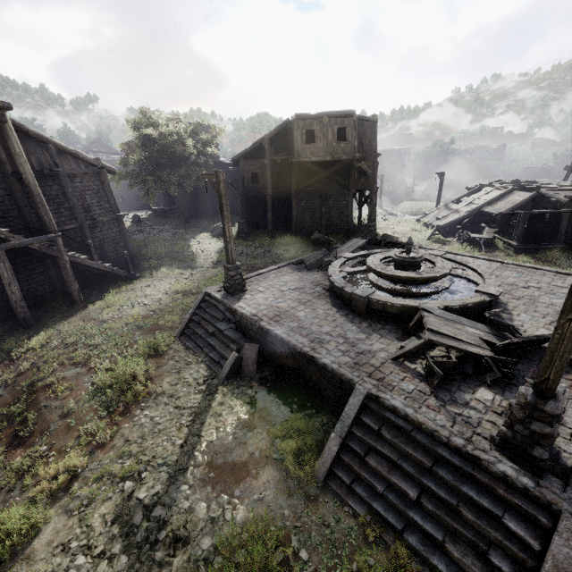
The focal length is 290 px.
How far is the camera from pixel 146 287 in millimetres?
17141

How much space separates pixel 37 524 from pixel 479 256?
18266mm

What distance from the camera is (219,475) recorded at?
6602 mm

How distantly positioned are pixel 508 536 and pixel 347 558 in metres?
2.67

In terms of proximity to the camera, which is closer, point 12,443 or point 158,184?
point 12,443

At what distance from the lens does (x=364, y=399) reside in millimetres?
6625

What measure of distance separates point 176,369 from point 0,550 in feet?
17.6

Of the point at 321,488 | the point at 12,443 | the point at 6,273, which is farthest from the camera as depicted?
the point at 6,273

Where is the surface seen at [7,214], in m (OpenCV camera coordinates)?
(-13.63, -3.52, 14.00)

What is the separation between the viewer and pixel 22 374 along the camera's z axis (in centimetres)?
1050

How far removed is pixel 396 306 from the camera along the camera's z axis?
8.98 metres

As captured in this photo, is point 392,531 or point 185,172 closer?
point 392,531

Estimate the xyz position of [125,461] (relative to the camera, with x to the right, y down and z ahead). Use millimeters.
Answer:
(-3935, 4308, 7016)

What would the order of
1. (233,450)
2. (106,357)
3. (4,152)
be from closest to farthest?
(233,450) < (106,357) < (4,152)

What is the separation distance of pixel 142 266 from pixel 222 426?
52.6 feet

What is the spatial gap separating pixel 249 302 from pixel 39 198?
11.2 metres

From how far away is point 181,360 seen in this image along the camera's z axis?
34.6ft

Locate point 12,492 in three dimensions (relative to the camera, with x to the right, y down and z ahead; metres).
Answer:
(-6.47, 4.88, 6.75)

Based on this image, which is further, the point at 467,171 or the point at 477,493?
the point at 467,171

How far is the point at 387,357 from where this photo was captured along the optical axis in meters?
7.78

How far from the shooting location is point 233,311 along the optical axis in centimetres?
1077

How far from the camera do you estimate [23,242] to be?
1285 cm

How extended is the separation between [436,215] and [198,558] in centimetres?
2955
